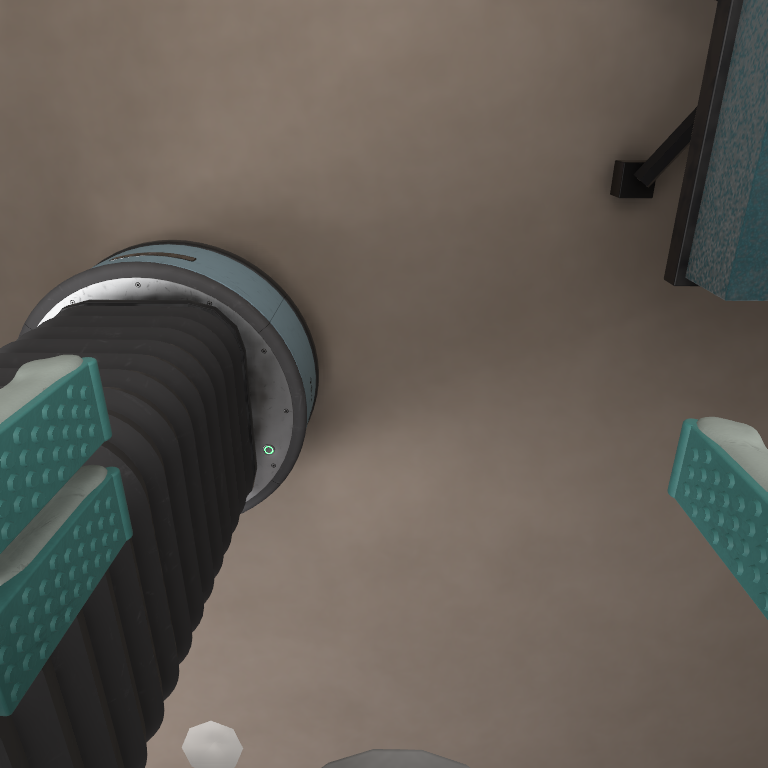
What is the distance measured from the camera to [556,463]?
135.1 cm

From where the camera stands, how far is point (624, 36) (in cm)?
101.0

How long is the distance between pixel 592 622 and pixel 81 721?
1.347m

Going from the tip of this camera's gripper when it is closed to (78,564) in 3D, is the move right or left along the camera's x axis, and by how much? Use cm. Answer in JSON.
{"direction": "left", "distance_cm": 6.1}

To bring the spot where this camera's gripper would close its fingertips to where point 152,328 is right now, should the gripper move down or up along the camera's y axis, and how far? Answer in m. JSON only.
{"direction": "up", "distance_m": 0.092}

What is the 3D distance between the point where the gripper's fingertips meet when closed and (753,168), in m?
0.566

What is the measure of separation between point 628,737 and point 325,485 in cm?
117.4

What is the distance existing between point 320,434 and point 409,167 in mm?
583

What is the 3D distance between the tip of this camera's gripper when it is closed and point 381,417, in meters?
1.180

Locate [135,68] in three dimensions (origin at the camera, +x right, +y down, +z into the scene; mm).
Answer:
(-426, -541, 1042)

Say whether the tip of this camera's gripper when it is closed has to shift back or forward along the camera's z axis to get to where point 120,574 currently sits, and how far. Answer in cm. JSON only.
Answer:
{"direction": "forward", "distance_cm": 42.6}

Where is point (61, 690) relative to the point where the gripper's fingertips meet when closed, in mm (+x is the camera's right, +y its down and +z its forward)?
(-250, 221, 335)

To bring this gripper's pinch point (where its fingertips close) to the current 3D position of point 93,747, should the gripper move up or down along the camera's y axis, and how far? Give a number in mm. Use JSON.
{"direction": "down", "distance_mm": 290}

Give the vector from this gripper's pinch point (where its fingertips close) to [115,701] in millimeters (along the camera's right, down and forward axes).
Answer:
(-246, 274, 420)

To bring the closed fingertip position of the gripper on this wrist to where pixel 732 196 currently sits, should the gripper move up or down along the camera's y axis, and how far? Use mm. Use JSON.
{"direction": "up", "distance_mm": 193}

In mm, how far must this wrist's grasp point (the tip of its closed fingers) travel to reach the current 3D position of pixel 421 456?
1229

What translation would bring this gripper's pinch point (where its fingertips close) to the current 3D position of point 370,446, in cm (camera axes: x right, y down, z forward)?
(-3.2, 12.3, 120.9)

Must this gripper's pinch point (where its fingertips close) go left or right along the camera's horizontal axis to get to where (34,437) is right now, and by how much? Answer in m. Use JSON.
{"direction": "left", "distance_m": 0.061}

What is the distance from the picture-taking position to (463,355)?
1.249 meters

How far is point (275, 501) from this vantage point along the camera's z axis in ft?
4.610
